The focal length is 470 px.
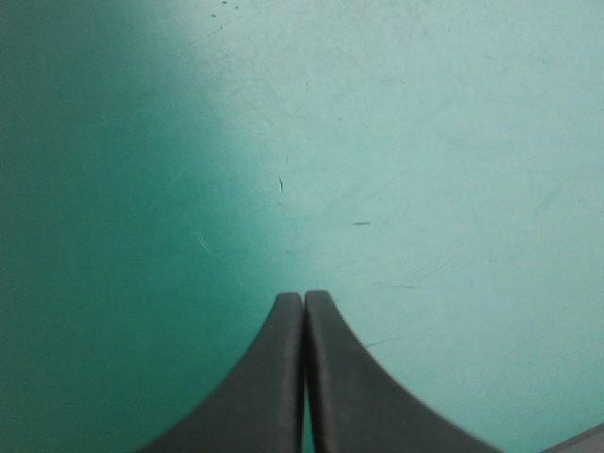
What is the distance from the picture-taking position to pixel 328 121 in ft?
0.882

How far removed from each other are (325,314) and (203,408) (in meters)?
0.037

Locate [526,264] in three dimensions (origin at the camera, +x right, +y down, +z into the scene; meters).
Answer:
(0.112, 0.030, 0.231)

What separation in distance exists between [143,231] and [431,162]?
16.0 cm

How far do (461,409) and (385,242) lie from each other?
8.3 centimetres

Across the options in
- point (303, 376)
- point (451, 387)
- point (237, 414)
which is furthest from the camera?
point (451, 387)

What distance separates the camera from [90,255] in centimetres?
24.7

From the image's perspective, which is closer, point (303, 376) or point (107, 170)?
point (303, 376)

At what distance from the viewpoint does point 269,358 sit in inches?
3.33

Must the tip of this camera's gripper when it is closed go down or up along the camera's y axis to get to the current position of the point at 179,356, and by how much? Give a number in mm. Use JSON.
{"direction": "down", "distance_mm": 42}

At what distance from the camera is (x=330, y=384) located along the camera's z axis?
76 millimetres

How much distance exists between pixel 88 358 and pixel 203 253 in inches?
2.88

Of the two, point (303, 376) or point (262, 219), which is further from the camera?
point (262, 219)

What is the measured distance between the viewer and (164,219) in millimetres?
252

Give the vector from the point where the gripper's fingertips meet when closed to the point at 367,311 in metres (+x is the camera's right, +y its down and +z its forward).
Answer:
(0.032, 0.022, 0.108)

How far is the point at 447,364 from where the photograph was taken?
0.217m

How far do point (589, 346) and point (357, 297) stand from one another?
10.7 cm

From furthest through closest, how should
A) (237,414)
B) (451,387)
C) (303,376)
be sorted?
(451,387) → (303,376) → (237,414)

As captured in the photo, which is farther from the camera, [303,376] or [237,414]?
[303,376]

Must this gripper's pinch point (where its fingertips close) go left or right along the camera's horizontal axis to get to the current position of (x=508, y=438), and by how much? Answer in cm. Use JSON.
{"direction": "right", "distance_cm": 9.0}

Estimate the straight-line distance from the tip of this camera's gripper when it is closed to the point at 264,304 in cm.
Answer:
11.6

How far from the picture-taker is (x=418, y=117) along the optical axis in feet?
0.873

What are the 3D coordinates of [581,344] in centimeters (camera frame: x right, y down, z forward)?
(13.0, 6.5, 21.6)

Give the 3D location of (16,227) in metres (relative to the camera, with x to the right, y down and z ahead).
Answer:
(-0.153, 0.013, 0.256)

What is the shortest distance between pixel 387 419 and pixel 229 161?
0.211 m

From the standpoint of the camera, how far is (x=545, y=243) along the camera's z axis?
0.234 metres

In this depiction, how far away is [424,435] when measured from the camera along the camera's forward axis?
0.060 m
